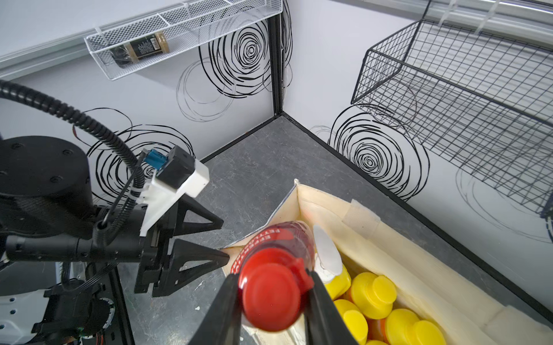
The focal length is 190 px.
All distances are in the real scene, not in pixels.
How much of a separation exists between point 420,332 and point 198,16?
647 mm

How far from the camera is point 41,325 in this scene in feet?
1.031

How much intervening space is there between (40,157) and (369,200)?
63.2 cm

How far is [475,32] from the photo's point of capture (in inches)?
11.27

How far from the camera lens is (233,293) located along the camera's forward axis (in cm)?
7.6

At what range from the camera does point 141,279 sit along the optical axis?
20.4 cm

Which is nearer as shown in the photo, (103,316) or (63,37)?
(63,37)

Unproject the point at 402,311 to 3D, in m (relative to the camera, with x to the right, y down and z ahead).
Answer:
(0.176, 0.174, 0.257)

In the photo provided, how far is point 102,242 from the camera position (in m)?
0.193

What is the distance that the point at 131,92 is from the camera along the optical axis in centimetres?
50.4

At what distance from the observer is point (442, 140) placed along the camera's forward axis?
43.4 cm

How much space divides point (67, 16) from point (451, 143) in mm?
816

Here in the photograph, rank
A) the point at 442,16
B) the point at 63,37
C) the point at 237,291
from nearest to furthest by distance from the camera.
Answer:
1. the point at 237,291
2. the point at 442,16
3. the point at 63,37

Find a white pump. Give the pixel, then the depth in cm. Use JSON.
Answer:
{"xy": [327, 256], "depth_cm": 22.1}

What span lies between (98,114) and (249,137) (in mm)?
439

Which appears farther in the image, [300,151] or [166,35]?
[300,151]

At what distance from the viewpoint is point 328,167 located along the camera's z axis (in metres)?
0.644

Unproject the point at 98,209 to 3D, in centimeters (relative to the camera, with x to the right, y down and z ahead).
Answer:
(-18.8, 3.8, 21.1)
